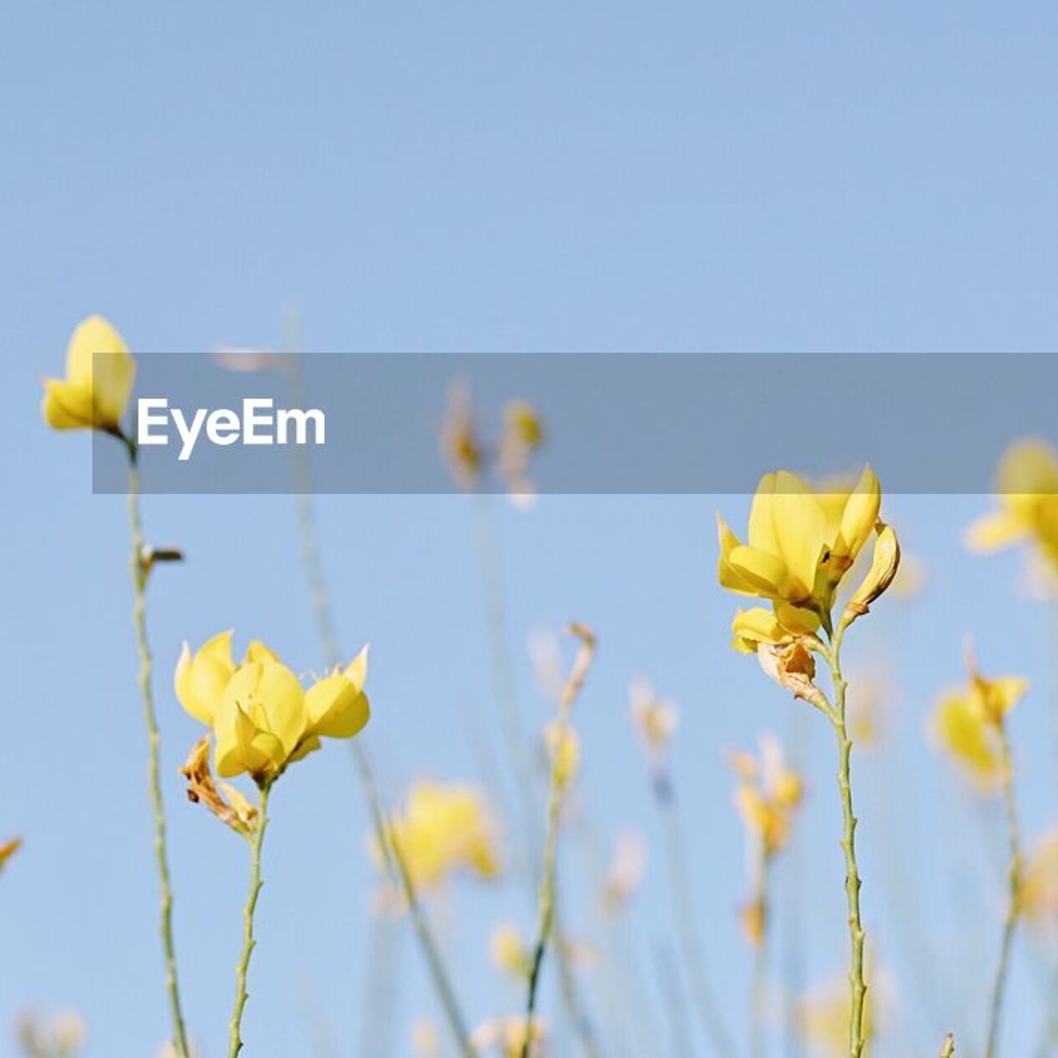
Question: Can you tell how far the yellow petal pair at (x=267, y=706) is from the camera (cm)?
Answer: approximately 48.0 cm

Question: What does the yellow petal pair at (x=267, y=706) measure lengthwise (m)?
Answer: approximately 0.038 m

